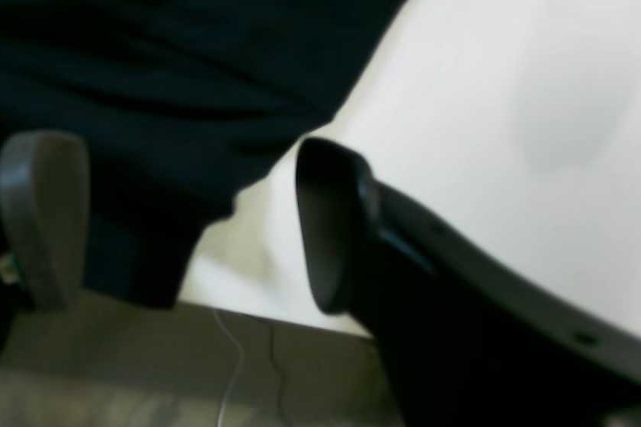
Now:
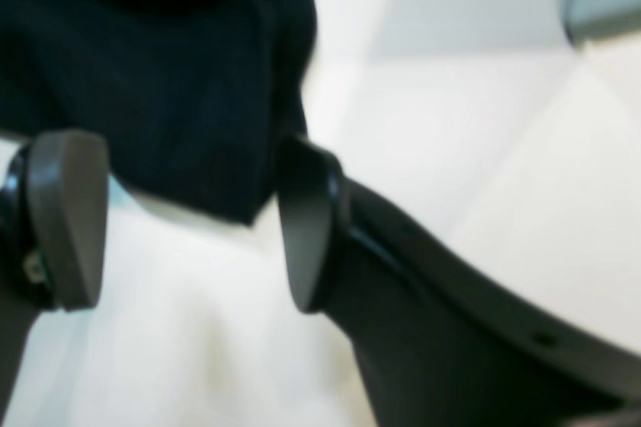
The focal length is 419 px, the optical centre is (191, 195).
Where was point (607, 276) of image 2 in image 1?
out of view
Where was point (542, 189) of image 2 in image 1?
out of view
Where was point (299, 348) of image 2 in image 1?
[544, 94]
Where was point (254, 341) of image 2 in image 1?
[492, 83]
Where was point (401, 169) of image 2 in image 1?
out of view
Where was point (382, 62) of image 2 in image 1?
out of view
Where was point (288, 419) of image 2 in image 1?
[529, 182]
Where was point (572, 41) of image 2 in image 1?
out of view
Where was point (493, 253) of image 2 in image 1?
out of view
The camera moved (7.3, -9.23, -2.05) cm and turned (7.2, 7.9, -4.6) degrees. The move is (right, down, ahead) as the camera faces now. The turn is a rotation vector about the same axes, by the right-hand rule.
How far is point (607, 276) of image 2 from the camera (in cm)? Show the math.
In image 1: out of view, so can't triangulate
Depth ~ 29.7 cm
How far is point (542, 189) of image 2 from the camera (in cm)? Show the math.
In image 1: out of view, so can't triangulate
Depth ~ 27.4 cm
